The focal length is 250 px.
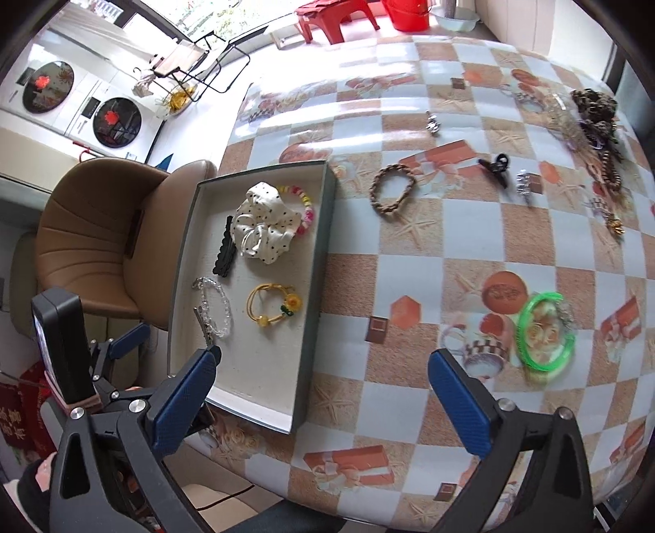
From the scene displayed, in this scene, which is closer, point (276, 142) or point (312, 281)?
point (312, 281)

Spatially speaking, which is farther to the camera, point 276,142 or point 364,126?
point 276,142

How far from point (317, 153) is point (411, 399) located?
306 mm

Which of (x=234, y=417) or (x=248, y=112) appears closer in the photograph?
(x=234, y=417)

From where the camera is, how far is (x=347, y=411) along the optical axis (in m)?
0.24

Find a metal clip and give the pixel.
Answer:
[202, 326]

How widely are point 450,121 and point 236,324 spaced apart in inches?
14.54

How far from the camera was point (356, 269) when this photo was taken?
0.843 ft

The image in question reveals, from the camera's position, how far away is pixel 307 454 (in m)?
0.24

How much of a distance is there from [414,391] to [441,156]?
0.829 ft

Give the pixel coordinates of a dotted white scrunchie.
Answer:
(264,224)

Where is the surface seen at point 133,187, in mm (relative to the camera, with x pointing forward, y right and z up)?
(638, -635, 313)

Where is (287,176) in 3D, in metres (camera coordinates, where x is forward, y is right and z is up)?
(0.286, -0.040, 0.126)

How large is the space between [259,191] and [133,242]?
703mm

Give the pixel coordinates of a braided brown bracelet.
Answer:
(393, 189)

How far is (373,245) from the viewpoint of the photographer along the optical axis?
0.831 feet

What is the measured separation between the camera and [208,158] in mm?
1272

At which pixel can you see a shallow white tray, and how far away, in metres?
[262,394], 0.274 metres

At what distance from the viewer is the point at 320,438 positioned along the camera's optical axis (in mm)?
240

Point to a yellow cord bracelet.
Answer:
(272, 306)

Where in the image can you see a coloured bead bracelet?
(308, 204)

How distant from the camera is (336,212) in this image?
275 mm

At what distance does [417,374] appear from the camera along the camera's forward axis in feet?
0.71
